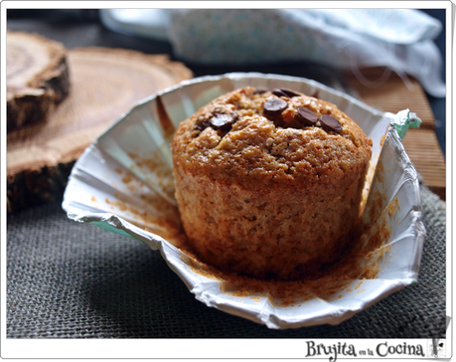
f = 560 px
The cracked muffin crust at (268, 181) measures 6.1 centimeters across.
From where the picture was taken, the cracked muffin crust at (268, 181) is about 17.4 centimeters away.
